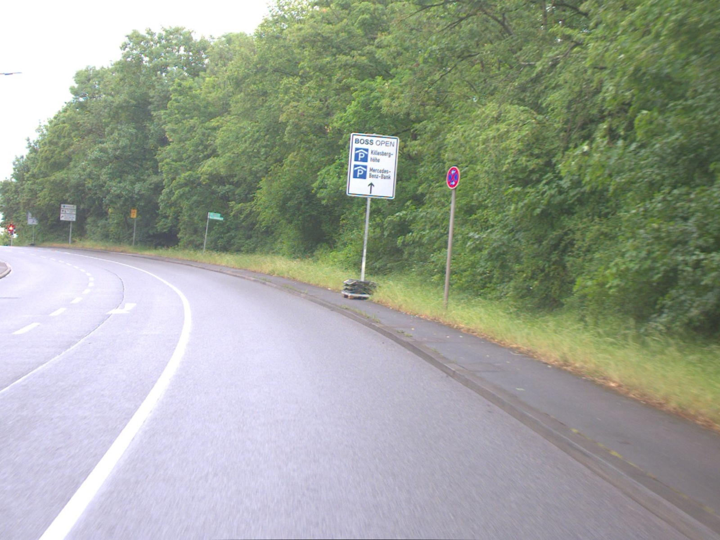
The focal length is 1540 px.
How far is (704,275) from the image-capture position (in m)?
19.4

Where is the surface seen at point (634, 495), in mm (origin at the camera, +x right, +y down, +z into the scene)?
(1669, 1363, 9402)

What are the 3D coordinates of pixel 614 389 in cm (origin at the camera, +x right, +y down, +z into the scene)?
(260, 121, 1578)

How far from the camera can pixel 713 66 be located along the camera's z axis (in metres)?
19.9

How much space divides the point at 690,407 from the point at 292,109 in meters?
51.5

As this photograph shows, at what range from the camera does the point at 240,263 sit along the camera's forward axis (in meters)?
77.4

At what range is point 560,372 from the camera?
1756 cm

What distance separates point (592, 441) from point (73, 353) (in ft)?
35.1

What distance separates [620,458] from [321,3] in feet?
183

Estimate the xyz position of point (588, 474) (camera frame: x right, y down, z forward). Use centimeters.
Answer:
(153, 136, 1035)

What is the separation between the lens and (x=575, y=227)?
1197 inches

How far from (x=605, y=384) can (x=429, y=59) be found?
27.8 m

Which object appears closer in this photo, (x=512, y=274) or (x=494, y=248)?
(x=494, y=248)

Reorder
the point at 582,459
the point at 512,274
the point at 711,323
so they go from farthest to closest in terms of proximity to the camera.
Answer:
the point at 512,274 → the point at 711,323 → the point at 582,459

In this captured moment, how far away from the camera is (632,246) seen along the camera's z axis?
2442 centimetres

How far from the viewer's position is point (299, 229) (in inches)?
2923

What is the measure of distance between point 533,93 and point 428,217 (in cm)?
1442

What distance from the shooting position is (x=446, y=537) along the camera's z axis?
8.13 metres

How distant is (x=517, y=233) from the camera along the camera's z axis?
3398cm

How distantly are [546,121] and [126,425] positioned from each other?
644 inches

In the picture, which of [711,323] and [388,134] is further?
[388,134]

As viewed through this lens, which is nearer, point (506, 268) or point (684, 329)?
point (684, 329)

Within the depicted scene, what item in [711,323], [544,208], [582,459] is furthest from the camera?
[544,208]
